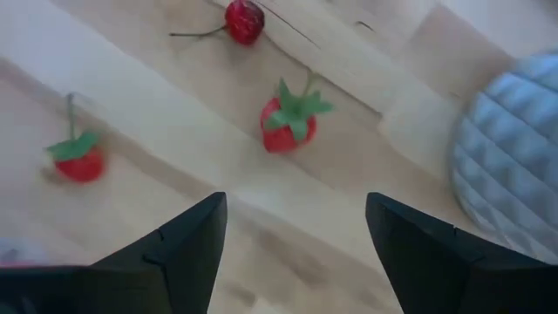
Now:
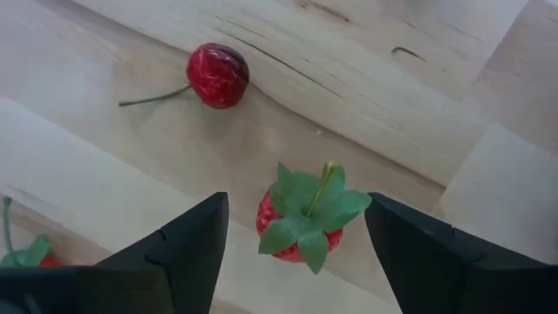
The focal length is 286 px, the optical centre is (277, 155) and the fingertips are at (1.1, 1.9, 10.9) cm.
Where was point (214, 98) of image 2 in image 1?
[242, 34]
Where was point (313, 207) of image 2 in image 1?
[300, 105]
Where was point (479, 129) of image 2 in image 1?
[405, 80]
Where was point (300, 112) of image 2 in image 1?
[293, 55]
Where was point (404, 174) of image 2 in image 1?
[357, 104]
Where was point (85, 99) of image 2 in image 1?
[142, 28]
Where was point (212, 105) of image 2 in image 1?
[238, 40]
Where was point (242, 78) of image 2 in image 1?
[261, 24]
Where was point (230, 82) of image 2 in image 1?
[254, 24]
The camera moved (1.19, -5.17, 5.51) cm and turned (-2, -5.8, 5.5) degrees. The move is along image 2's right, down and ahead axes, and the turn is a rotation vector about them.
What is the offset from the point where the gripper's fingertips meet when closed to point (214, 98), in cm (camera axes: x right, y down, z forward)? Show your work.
Match in image 1: (242, 34)
Lens distortion: small
Without the rotation = (242, 34) rotated by (2, 5.8, -5.5) degrees = (259, 26)
Disparity in y = 26 - 98 = -72 px
Pixels from centre = 26 - 155 = -129 px
Depth = (focal length · move down - pixels from centre · move ahead) / disparity = (286 · (-5.17) - (-129) · 5.51) / (-72) = (-1478.62 - (-710.79)) / (-72) = -767.83 / (-72) = 10.7 cm
Right of the camera = (x - centre x) · depth / focal length = (214 - 277) · 10.7 / 286 = -2.4 cm
Down from the camera = (y - centre y) · depth / focal length = (98 - 155) · 10.7 / 286 = -2.1 cm
From the fingertips = (right, down, depth) - fingertips = (-2.4, -2.1, 10.7) - (1.1, 1.9, 10.9) = (-3.5, -4.0, -0.2) cm
Between the fingers? no
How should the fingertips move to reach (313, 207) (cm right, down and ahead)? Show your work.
Match in image 1: (300, 105)
Lens distortion: small
Without the rotation = (300, 105) rotated by (2, 5.8, -5.5) degrees = (324, 91)
Disparity in y = 91 - 207 = -116 px
Pixels from centre = 91 - 155 = -64 px
Depth = (focal length · move down - pixels from centre · move ahead) / disparity = (286 · (-5.17) - (-64) · 5.51) / (-116) = (-1478.62 - (-352.64)) / (-116) = -1125.98 / (-116) = 9.7 cm
Right of the camera = (x - centre x) · depth / focal length = (313 - 277) · 9.7 / 286 = 1.2 cm
Down from the camera = (y - centre y) · depth / focal length = (207 - 155) · 9.7 / 286 = 1.8 cm
From the fingertips = (right, down, depth) - fingertips = (1.2, 1.8, 9.7) - (1.1, 1.9, 10.9) = (0.1, -0.1, -1.2) cm
Between the fingers? yes
